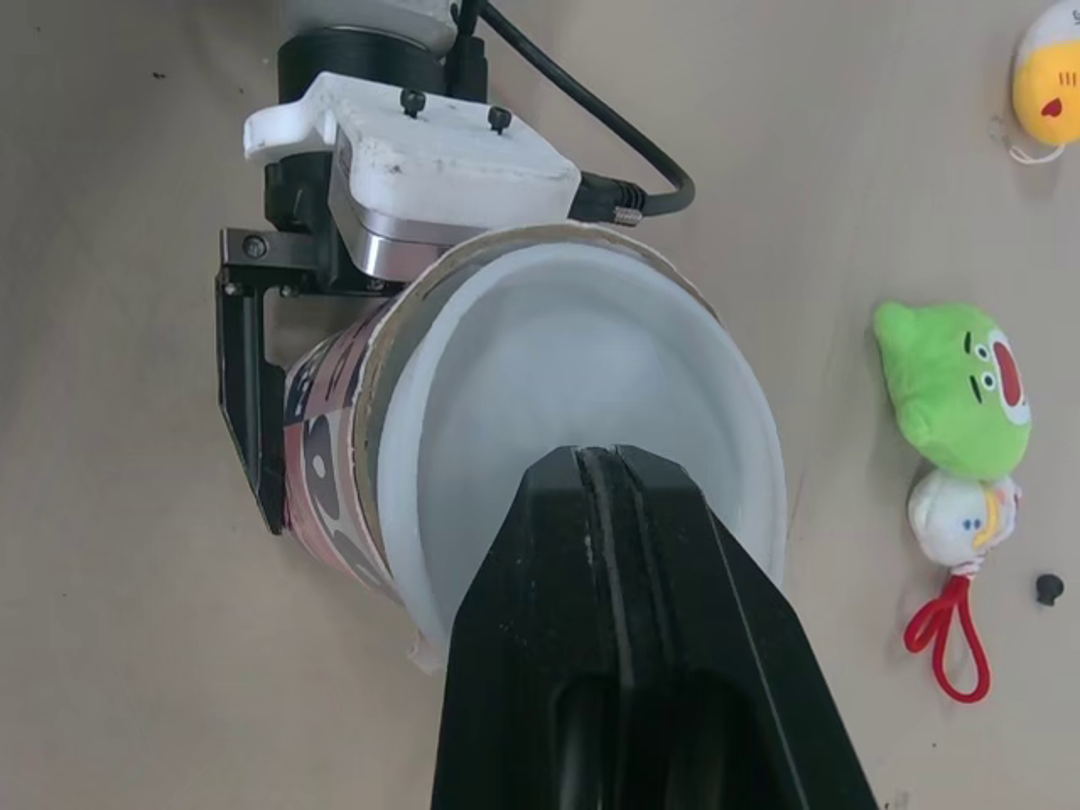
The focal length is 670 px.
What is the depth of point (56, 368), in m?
0.190
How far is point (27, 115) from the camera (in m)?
0.189
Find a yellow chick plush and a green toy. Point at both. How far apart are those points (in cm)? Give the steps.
Yellow chick plush: pixel (1048, 58), depth: about 41.8 cm
Green toy: pixel (947, 355), depth: about 34.2 cm
Gap in the image plane: about 22.3 cm
Depth gap = 41.8 - 34.2 = 7.6 cm
Straight-line distance = sqrt(gap in the image plane^2 + depth gap^2) = sqrt(22.3^2 + 7.6^2) = 23.6 cm
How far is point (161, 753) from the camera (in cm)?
19.8
